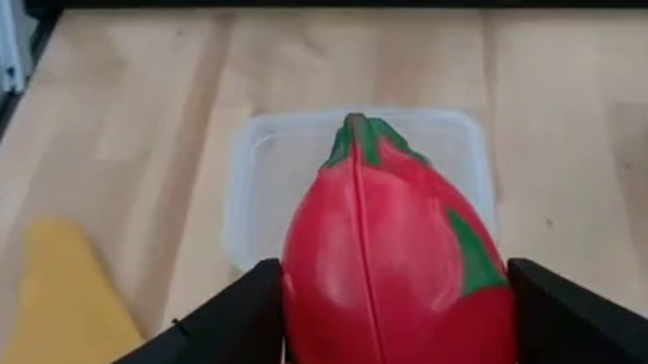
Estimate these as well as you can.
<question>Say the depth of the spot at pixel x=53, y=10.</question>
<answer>53.1 cm</answer>
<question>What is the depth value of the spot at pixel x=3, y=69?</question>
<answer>48.2 cm</answer>
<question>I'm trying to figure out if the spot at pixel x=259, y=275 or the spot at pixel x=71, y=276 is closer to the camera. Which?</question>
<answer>the spot at pixel x=259, y=275</answer>
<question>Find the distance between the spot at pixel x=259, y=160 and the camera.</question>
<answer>41.0 cm</answer>
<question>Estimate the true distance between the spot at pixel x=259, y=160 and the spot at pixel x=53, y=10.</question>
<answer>29.7 cm</answer>
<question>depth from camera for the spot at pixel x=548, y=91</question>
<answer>42.7 cm</answer>
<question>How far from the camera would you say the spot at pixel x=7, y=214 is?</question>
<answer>41.7 cm</answer>
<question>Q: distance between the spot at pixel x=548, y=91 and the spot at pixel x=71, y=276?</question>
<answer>39.8 cm</answer>
